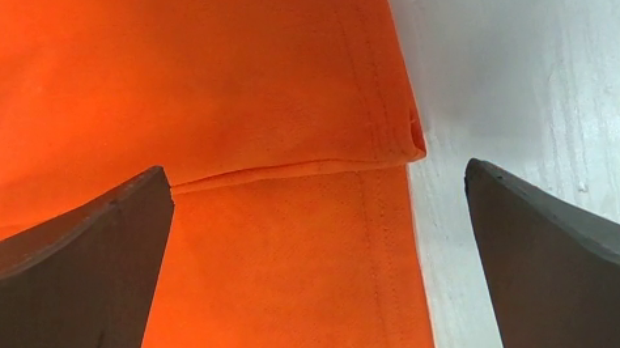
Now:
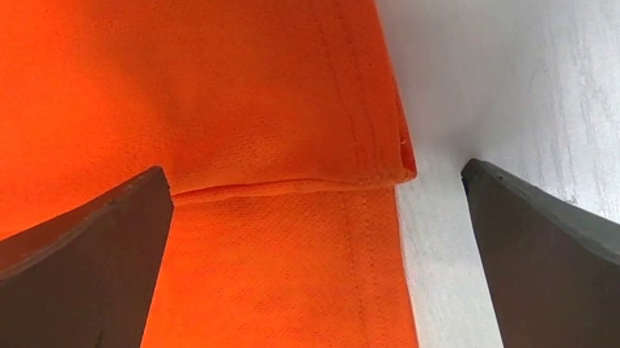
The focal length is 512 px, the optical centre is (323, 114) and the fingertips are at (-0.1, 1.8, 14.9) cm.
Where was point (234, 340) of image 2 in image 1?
[257, 323]
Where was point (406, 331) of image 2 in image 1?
[419, 311]
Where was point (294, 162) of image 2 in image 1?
[315, 144]
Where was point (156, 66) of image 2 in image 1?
[193, 59]
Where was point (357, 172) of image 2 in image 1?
[372, 150]
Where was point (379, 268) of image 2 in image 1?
[393, 248]
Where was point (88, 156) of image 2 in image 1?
[129, 142]
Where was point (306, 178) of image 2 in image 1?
[326, 159]
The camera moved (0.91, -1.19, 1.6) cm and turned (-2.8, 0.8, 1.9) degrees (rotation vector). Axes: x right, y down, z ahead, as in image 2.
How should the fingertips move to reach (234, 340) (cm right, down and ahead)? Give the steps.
In image 1: (257, 323)
Lens distortion: small
With the camera's turn undone = (257, 323) rotated by (2.8, -0.8, -1.9) degrees = (257, 297)
Parallax in y = 297 − 340 = -43 px
Pixels from centre = 297 − 114 = 183 px
Depth = (focal length × move down − pixels from centre × move ahead) / parallax = (512 × (-1.19) − 183 × 1.6) / (-43) = (-609.28 − 292.8) / (-43) = -902.08 / (-43) = 21.0 cm
Right of the camera = (x − centre x) × depth / focal length = (234 − 323) × 21.0 / 512 = -3.7 cm
Down from the camera = (y − centre y) × depth / focal length = (340 − 114) × 21.0 / 512 = 9.3 cm
From the fingertips = (right, down, depth) − fingertips = (-3.7, 9.3, 21.0) − (-0.1, 1.8, 14.9) = (-3.6, 7.5, 6.1) cm
Between the fingers? no
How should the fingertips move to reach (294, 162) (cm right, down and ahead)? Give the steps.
In image 1: (315, 144)
Lens distortion: small
With the camera's turn undone = (315, 144) rotated by (2.8, -0.8, -1.9) degrees = (308, 119)
Parallax in y = 119 − 162 = -43 px
Pixels from centre = 119 − 114 = 5 px
Depth = (focal length × move down − pixels from centre × move ahead) / parallax = (512 × (-1.19) − 5 × 1.6) / (-43) = (-609.28 − 8) / (-43) = -617.28 / (-43) = 14.4 cm
Right of the camera = (x − centre x) × depth / focal length = (294 − 323) × 14.4 / 512 = -0.8 cm
Down from the camera = (y − centre y) × depth / focal length = (162 − 114) × 14.4 / 512 = 1.4 cm
From the fingertips = (right, down, depth) − fingertips = (-0.8, 1.4, 14.4) − (-0.1, 1.8, 14.9) = (-0.7, -0.4, -0.5) cm
Between the fingers? yes
